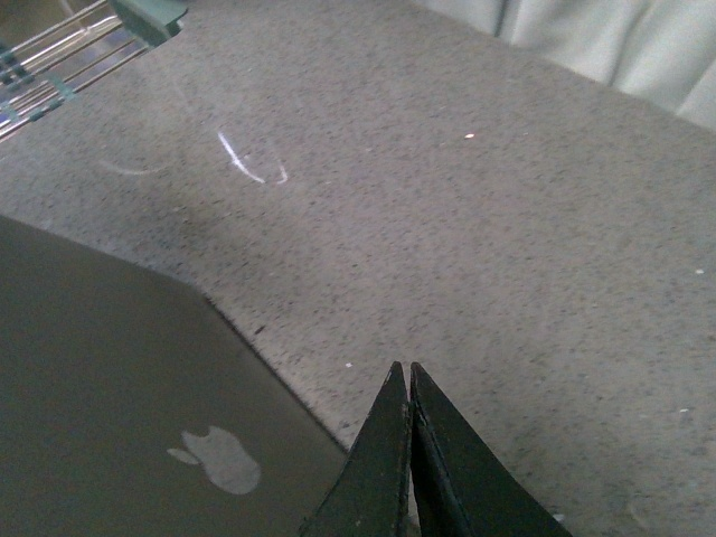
does point x=639, y=361 sit closer to the lens than point x=297, y=158 does
Answer yes or no.
yes
Who's closer to the camera, point x=316, y=423 or point x=587, y=203?
point x=316, y=423
Who's farther from the camera here, point x=647, y=269 or point x=153, y=96?
point x=153, y=96
If I'm looking through this camera, how far away is point x=233, y=333?
0.29 meters
Measure the straight-line distance from point x=153, y=96 to point x=233, y=333.
0.30 meters
